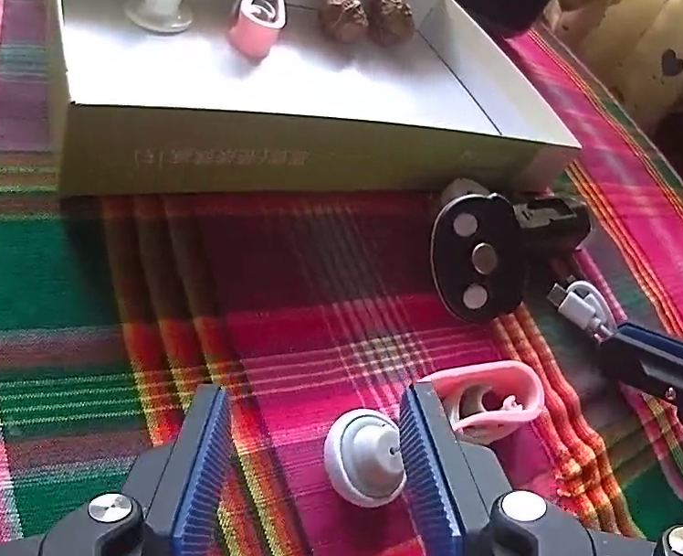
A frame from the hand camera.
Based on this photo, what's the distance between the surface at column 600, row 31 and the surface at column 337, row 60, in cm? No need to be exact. 77 centimeters
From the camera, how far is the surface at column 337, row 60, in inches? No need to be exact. 11 inches
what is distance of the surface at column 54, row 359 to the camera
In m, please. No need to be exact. 0.13 meters
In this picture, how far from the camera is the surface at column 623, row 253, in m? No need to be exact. 0.30 meters
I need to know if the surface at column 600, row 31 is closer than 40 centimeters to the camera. no
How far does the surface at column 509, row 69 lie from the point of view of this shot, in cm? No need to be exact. 29 centimeters
